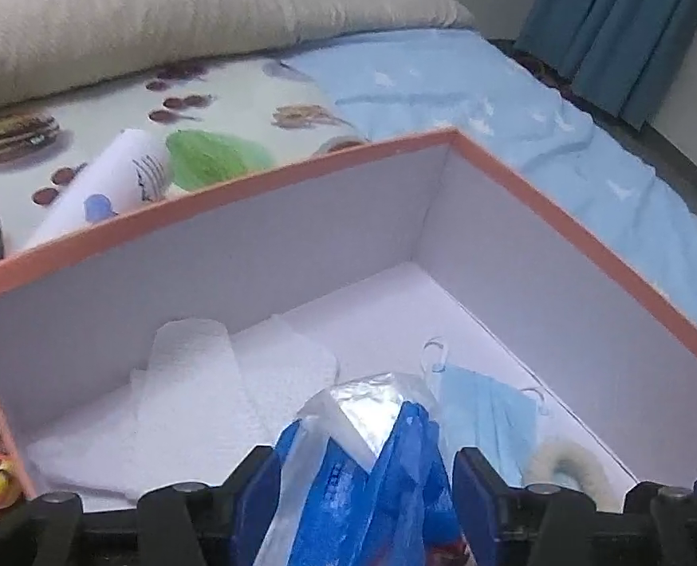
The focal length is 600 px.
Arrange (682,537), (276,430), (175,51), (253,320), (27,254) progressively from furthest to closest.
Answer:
(175,51)
(253,320)
(276,430)
(27,254)
(682,537)

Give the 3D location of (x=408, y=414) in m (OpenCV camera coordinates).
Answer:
(0.023, 0.050, 0.221)

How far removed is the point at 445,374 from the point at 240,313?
133mm

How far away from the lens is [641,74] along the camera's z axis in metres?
1.951

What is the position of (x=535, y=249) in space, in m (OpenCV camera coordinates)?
(0.115, -0.021, 0.355)

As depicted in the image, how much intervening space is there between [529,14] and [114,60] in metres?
2.104

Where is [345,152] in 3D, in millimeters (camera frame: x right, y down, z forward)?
(-2, -72, 327)

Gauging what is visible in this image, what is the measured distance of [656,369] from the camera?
308mm

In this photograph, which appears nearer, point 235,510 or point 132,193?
point 235,510

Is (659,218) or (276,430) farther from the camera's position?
(659,218)

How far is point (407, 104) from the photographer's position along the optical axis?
0.621 m

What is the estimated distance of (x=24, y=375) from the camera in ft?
0.857

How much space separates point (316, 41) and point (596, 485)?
593 millimetres

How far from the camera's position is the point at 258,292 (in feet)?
1.163

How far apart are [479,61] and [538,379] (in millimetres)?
538

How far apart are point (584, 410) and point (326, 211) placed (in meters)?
0.208

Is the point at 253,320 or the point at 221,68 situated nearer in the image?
the point at 253,320

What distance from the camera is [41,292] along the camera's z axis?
9.45 inches

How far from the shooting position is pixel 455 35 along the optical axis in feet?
2.687

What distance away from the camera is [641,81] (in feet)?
6.464

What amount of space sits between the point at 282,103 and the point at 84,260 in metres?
0.363

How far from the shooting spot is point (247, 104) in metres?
0.553

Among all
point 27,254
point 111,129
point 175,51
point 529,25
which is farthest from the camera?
point 529,25
